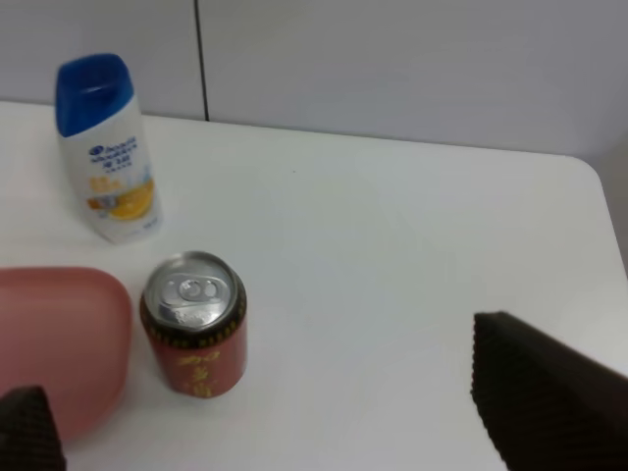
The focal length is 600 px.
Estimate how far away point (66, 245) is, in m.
0.488
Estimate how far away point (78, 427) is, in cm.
40.9
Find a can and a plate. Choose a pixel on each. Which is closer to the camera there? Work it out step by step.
Can: pixel (193, 325), depth ≈ 33.3 cm
Plate: pixel (59, 335), depth ≈ 44.4 cm
Compare the depths: 33.3 < 44.4
Closer: can
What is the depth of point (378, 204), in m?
0.548
